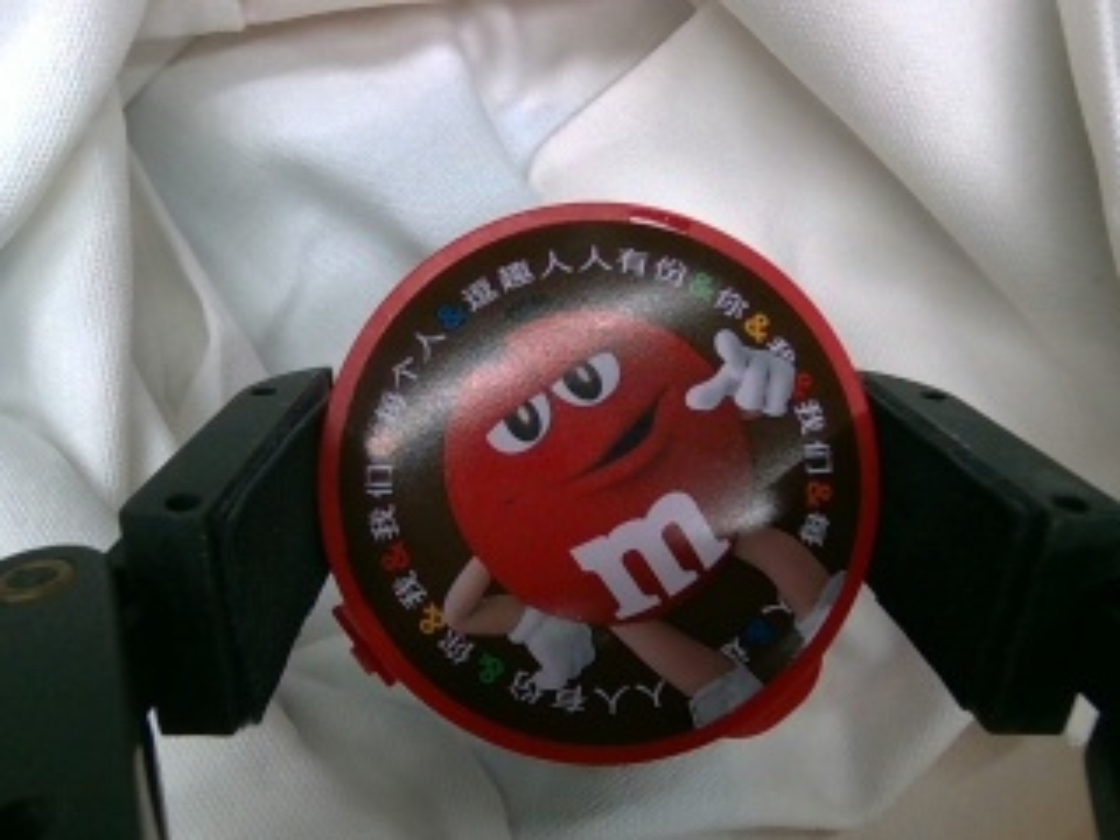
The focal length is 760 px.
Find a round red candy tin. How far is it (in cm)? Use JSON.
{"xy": [596, 481], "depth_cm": 7.3}
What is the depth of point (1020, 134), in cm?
13.3
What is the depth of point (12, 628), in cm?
6.0
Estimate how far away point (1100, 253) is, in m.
0.13
